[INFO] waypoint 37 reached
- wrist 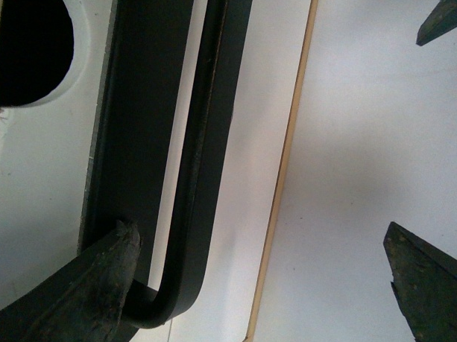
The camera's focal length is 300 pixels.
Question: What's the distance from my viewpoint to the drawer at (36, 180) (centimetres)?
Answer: It's about 8.0 cm away.

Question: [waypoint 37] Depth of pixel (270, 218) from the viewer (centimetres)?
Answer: The depth is 23.3 cm.

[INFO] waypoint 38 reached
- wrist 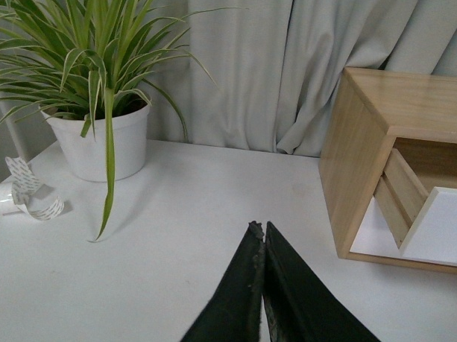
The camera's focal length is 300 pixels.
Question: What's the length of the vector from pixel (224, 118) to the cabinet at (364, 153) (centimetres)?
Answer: I'd say 33.7 cm.

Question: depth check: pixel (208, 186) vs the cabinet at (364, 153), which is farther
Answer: pixel (208, 186)

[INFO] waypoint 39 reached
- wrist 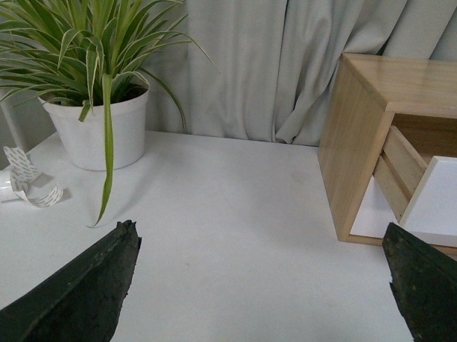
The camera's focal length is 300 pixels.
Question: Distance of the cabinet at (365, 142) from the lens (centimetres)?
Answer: Close to 35.4 cm.

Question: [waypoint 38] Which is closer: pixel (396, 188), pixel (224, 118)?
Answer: The closer one is pixel (396, 188).

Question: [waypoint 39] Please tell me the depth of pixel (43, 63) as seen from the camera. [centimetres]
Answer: That's 42.4 cm.

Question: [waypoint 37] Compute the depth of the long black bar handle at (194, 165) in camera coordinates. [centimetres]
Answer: About 8.1 cm.

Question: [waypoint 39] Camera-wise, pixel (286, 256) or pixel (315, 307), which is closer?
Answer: That's pixel (315, 307).

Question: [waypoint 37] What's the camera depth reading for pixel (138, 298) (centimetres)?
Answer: The camera is 9.2 cm from pixel (138, 298).

